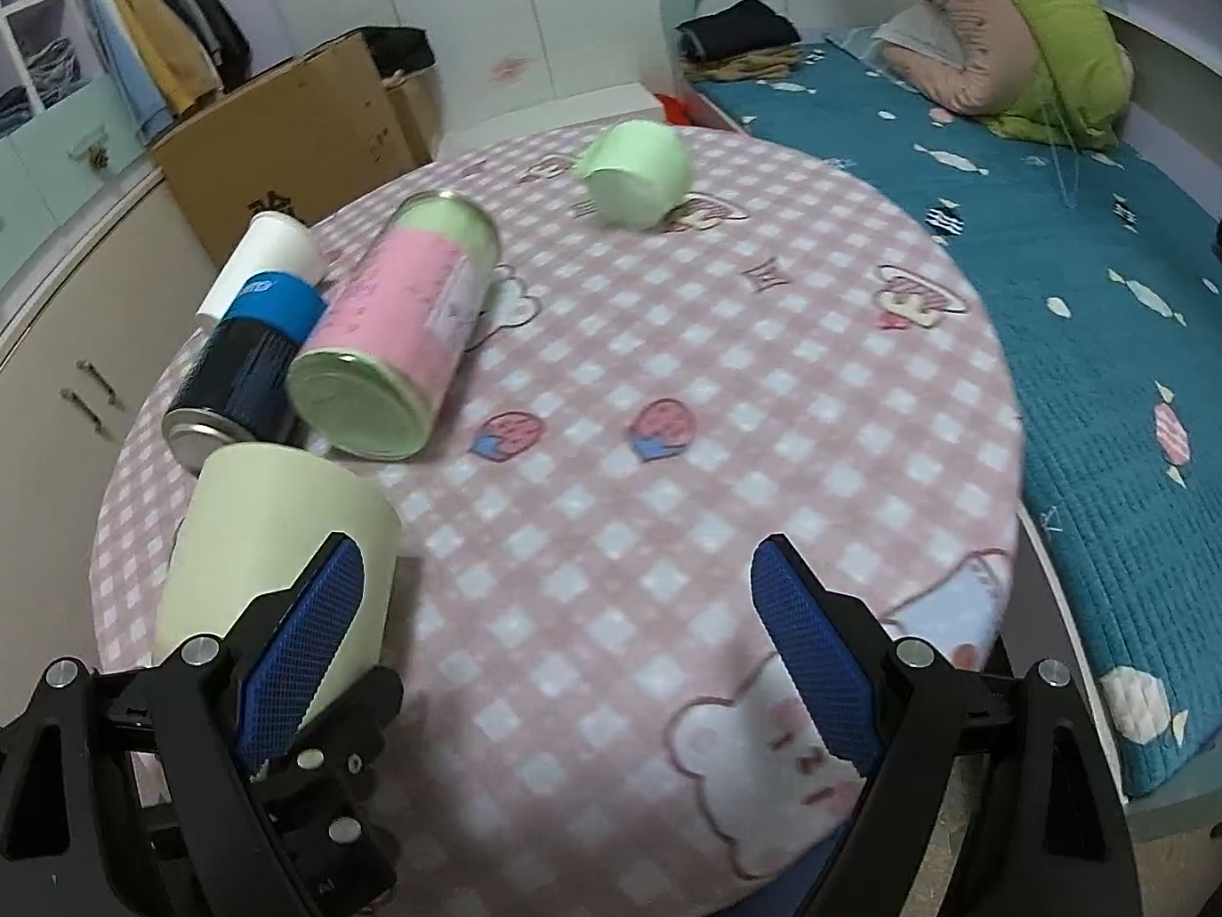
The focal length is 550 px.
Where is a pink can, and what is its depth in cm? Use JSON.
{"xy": [394, 314], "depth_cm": 21.8}
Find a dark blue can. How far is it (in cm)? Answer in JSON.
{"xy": [243, 367], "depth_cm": 23.4}
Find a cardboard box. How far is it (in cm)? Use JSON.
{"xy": [287, 145], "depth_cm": 89.7}
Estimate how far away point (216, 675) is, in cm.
6.6
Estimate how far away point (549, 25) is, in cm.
137.5
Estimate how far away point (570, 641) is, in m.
0.17
